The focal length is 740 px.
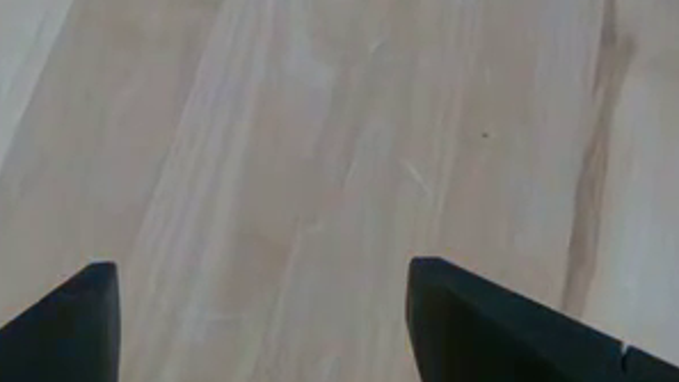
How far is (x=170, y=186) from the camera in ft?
0.749

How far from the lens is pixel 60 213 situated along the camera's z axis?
0.703ft

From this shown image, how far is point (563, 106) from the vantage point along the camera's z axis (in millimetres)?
285

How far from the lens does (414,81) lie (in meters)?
0.268

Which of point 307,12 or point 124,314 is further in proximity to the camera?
point 307,12

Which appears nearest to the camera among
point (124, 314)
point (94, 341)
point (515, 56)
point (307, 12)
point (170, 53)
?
point (94, 341)

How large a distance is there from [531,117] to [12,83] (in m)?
0.180

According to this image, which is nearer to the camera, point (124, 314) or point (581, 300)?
point (124, 314)

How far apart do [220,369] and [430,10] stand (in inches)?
5.83

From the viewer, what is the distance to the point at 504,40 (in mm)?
285

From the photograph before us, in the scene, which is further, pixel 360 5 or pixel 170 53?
pixel 360 5

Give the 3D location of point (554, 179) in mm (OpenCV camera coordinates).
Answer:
(72, -4, 276)

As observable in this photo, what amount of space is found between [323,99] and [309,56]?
0.053 feet

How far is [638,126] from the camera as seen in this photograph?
29.4 cm

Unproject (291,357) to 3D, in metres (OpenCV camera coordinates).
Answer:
(-0.015, 0.051, 0.229)

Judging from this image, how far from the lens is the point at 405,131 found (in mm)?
261

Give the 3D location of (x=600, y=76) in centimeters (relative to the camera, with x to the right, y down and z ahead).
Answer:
(9.4, -4.3, 29.4)

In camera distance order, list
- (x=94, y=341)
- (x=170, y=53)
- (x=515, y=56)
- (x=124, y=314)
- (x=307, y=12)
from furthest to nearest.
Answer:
(x=515, y=56), (x=307, y=12), (x=170, y=53), (x=124, y=314), (x=94, y=341)

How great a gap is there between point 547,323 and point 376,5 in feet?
0.656

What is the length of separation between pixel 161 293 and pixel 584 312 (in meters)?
0.141

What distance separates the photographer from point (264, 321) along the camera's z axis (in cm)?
22.9

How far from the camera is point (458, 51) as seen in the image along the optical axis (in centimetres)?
27.7

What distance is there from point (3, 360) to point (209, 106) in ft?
0.577
